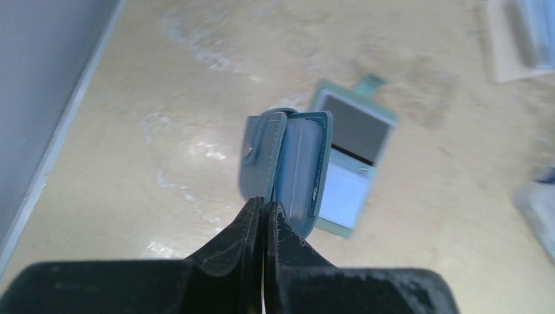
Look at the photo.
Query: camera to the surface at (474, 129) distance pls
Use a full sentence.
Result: The distance from the camera to the surface at (474, 129) is 35.6 cm.
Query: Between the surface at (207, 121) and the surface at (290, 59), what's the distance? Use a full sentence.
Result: The direct distance between the surface at (207, 121) and the surface at (290, 59) works out to 11.7 cm.
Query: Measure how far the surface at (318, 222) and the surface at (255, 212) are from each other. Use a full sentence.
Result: distance from the surface at (318, 222) to the surface at (255, 212) is roughly 22.2 cm
